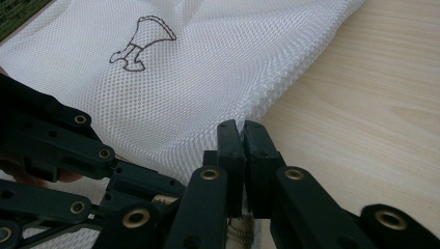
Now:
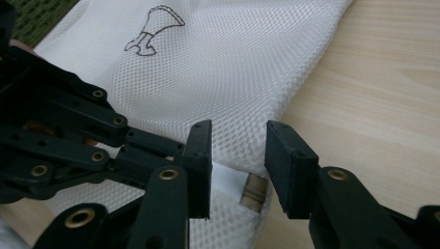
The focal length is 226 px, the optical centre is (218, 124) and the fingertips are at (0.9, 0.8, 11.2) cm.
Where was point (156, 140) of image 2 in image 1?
[146, 177]
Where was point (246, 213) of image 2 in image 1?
out of view
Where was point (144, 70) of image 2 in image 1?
[132, 87]
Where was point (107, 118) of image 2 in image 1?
[91, 151]
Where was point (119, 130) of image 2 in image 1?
[105, 164]
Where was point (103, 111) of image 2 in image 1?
[86, 142]
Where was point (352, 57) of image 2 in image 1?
[345, 89]
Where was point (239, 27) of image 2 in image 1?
[231, 41]
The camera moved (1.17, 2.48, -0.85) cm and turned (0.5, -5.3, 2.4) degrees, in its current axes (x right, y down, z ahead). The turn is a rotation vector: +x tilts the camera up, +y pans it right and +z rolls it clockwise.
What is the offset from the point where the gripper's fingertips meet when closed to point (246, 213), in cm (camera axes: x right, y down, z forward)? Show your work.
In image 1: out of view, so can't triangulate
Depth by eye ≈ 10.0 cm
Right of the camera = (x - centre x) · depth / focal length = (246 - 218) · 10.0 / 226 = 1.2 cm
Down from the camera = (y - centre y) · depth / focal length = (213 - 124) · 10.0 / 226 = 3.9 cm
From the fingertips = (right, down, depth) - fingertips = (1.2, 3.9, 10.0) - (0.9, 0.8, 11.2) = (0.3, 3.1, -1.2) cm
Between the fingers? no
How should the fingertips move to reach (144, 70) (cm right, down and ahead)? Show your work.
In image 1: (132, 87)
Lens distortion: small
Corrected for the turn = (132, 87) rotated by (-0.5, 5.3, -2.4) degrees = (154, 93)
Parallax in y = 93 - 70 = 23 px
Pixels from centre = 93 - 124 = -31 px
Depth = (focal length · move down - pixels from centre · move ahead) / parallax = (226 · 2.48 - (-31) · (-0.85)) / 23 = (560.48 - 26.35) / 23 = 534.13 / 23 = 23.2 cm
Right of the camera ≈ -7.7 cm
Down from the camera ≈ -5.7 cm
From the fingertips = (right, down, depth) - fingertips = (-7.7, -5.7, 23.2) - (0.9, 0.8, 11.2) = (-8.6, -6.5, 12.0) cm
Between the fingers? no
